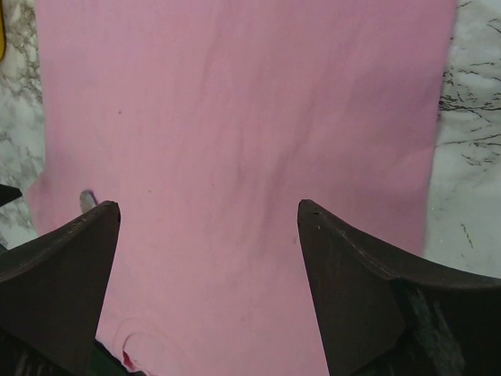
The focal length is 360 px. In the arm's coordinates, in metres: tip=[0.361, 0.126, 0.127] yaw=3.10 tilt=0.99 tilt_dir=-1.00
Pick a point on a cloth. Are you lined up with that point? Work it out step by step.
Cloth: pixel (230, 82)
Spot straight below the gripper: (321, 175)
Offset right in the image ≈ -0.074 m
Offset up in the image ≈ 0.065 m
Image right, in the arm's axes = (cos(yaw), sin(yaw)) = (cos(3.10), sin(3.10)) = (-0.999, 0.042)
Image up, in the arm's axes = (-sin(yaw), cos(yaw)) = (-0.042, -0.999)
Move = offset right × image right + offset up × image up = -0.074 × (-0.999, 0.042) + 0.065 × (-0.042, -0.999) = (0.071, -0.068) m
New position = tip + move = (0.361, 0.126) + (0.071, -0.068) = (0.432, 0.058) m
Distance to move = √(0.071² + (-0.068)²) = 0.098 m
Lined up (within 0.02 m)? 0.098 ≥ 0.02, so no
